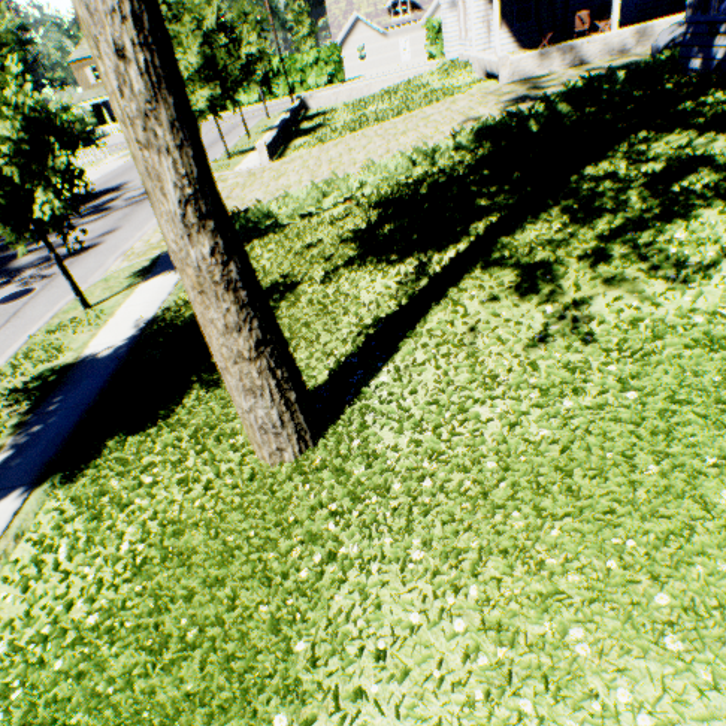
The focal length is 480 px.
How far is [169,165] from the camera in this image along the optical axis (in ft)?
12.2

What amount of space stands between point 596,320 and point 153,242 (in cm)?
1448

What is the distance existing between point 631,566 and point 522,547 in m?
0.72

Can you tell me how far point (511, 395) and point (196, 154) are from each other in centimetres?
354

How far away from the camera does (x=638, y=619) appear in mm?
2877

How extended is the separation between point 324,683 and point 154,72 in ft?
14.4

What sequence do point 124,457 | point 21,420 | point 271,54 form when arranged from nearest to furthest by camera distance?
1. point 124,457
2. point 21,420
3. point 271,54

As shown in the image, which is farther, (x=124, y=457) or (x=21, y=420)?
(x=21, y=420)

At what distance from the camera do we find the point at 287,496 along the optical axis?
478 centimetres

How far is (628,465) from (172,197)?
164 inches

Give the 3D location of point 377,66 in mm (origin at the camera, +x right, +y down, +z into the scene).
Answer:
(1778, -34749, 59947)

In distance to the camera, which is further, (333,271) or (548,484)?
(333,271)

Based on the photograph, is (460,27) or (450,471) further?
(460,27)

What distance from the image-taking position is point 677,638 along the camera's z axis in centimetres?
267

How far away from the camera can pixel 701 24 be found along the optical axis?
1221cm

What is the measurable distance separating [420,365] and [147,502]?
12.0 ft

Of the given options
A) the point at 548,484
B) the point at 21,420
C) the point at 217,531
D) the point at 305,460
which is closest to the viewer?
the point at 548,484

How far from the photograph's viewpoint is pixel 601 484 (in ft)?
12.1

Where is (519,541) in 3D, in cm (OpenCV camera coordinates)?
(122, 140, 358)

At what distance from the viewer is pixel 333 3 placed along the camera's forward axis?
197 ft

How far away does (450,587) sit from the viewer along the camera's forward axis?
135 inches

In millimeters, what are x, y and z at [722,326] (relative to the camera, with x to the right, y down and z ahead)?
(3537, -340, 4679)

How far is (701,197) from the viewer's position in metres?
6.87
